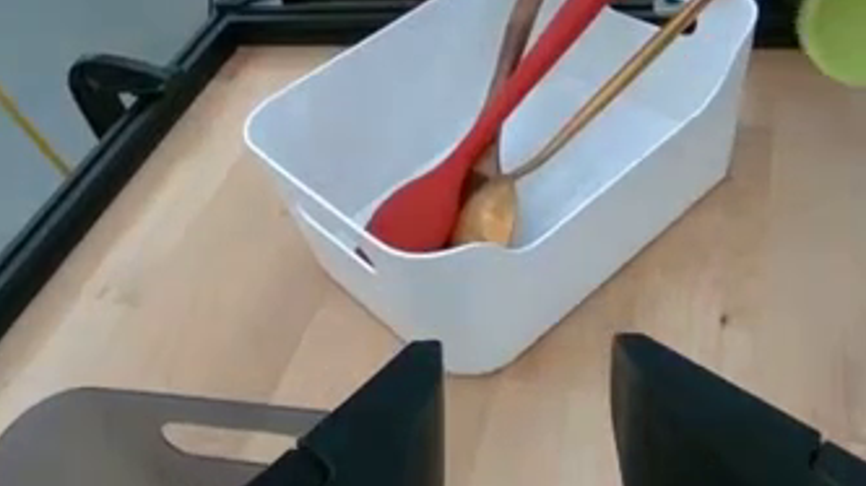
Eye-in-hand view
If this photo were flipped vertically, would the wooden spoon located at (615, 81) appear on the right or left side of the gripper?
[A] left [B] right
B
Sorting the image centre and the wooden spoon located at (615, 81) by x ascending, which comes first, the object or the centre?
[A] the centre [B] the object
A
